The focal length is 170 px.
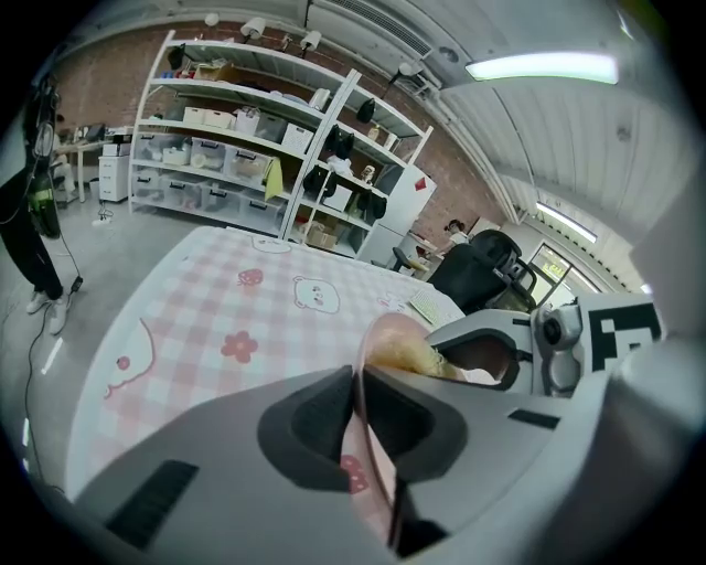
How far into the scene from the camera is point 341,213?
179.1 cm

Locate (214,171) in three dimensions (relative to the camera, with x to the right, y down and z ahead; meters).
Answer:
(-1.307, -1.060, 1.114)

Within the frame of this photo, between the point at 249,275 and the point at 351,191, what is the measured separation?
69.86 inches

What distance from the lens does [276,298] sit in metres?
0.214

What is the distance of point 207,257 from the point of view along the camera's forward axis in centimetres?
20.1

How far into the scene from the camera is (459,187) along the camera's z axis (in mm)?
2491

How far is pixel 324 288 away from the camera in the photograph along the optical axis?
0.926ft

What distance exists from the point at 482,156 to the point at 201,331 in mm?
3408

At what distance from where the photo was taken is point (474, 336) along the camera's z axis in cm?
11.9

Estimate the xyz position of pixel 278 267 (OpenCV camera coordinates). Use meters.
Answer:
(-0.126, -0.027, 0.266)

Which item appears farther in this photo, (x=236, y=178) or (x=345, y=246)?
(x=345, y=246)

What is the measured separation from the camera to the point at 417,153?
150.1 cm

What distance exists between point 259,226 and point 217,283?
1760 millimetres

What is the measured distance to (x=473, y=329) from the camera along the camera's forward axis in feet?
0.402

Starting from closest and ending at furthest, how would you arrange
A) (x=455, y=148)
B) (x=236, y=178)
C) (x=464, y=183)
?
(x=236, y=178)
(x=455, y=148)
(x=464, y=183)

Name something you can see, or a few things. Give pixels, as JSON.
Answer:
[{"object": "pink plate", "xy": [375, 342]}]

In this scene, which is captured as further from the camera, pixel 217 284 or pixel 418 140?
pixel 418 140

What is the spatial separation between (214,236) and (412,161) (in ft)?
6.711
